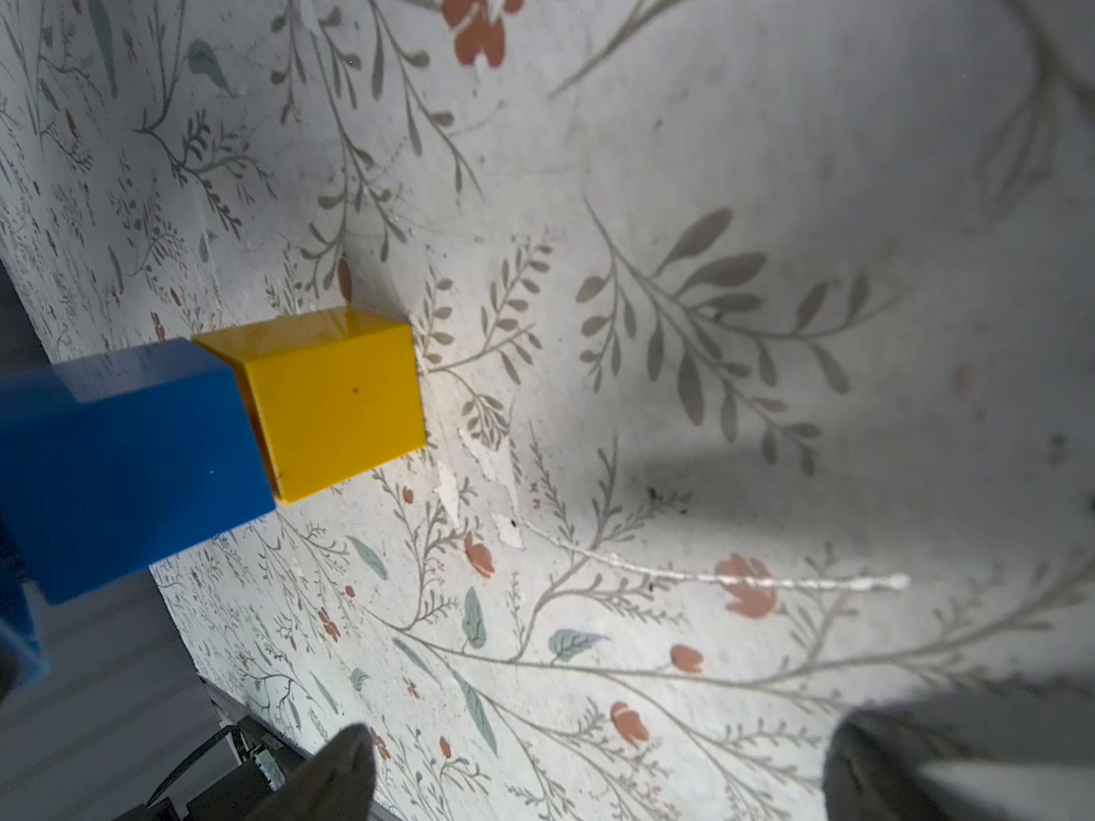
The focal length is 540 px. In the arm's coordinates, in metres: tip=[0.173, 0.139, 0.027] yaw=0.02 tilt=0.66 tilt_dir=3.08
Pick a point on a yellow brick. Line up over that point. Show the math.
Yellow brick: at (328, 365)
Where the gripper would land: (683, 665)
Gap right in the image ~ -0.083 m
Gap up in the image ~ 0.051 m
Image right, in the arm's axes = (cos(yaw), sin(yaw)) = (cos(0.02), sin(0.02)) = (1.000, 0.020)
Image up, in the arm's axes = (-sin(yaw), cos(yaw)) = (-0.020, 1.000)
Move = gap right * image right + gap up * image up = -0.083 * (1.000, 0.020) + 0.051 * (-0.020, 1.000) = (-0.084, 0.049) m
New position = tip + move = (0.173, 0.139) + (-0.084, 0.049) = (0.089, 0.188) m
Length of the move = sqrt((-0.084)**2 + 0.049**2) = 0.097 m
Lined up already (within 0.02 m)? 0.097 >= 0.02, so no
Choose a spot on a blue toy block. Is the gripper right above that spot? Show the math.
Blue toy block: at (109, 452)
Where the gripper would land: (683, 665)
Gap right in the image ~ -0.086 m
Gap up in the image ~ 0.044 m
Image right, in the arm's axes = (cos(yaw), sin(yaw)) = (cos(0.02), sin(0.02)) = (1.000, 0.020)
Image up, in the arm's axes = (-sin(yaw), cos(yaw)) = (-0.020, 1.000)
Move = gap right * image right + gap up * image up = -0.086 * (1.000, 0.020) + 0.044 * (-0.020, 1.000) = (-0.087, 0.042) m
New position = tip + move = (0.173, 0.139) + (-0.087, 0.042) = (0.086, 0.181) m
Length of the move = sqrt((-0.087)**2 + 0.042**2) = 0.097 m
Lined up (within 0.02 m)? 0.097 >= 0.02, so no
